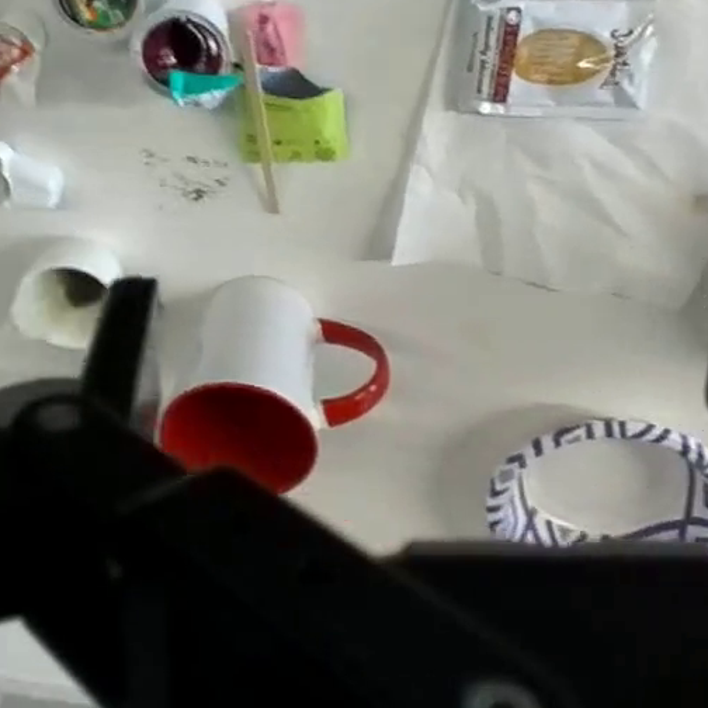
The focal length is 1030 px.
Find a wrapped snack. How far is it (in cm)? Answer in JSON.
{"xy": [558, 52], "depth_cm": 52.2}
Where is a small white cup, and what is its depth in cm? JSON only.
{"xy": [66, 295], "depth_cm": 62.7}
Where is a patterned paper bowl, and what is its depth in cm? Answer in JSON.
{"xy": [610, 434], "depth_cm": 64.9}
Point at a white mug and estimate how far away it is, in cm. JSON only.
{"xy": [253, 344], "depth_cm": 57.3}
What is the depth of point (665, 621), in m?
0.087
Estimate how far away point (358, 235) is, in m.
0.608
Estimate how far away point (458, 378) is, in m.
0.658
